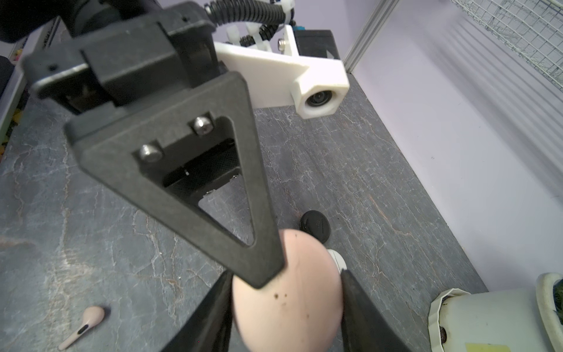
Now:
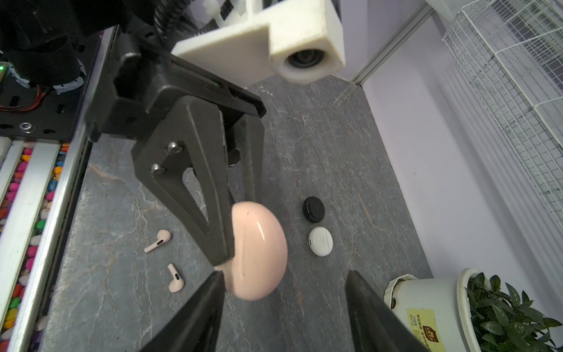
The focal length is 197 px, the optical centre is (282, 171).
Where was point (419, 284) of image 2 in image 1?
[474, 301]
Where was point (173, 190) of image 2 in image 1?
moved
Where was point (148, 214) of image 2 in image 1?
[71, 285]
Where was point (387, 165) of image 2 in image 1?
[397, 154]
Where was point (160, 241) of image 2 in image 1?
[83, 327]
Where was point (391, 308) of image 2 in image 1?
[442, 342]
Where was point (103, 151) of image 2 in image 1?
[4, 207]
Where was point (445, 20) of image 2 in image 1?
out of view
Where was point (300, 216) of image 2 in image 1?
hidden
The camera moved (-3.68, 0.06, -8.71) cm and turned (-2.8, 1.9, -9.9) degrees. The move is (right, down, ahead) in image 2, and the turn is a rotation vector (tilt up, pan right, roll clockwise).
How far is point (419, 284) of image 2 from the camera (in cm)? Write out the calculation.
Match in image 1: (474, 301)
Lens distortion: small, but non-square pixels can throw off triangulation
Estimated depth: about 39.5 cm
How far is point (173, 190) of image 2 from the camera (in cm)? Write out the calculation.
Match in image 1: it moved, so can't triangulate
Estimated depth: about 11.4 cm
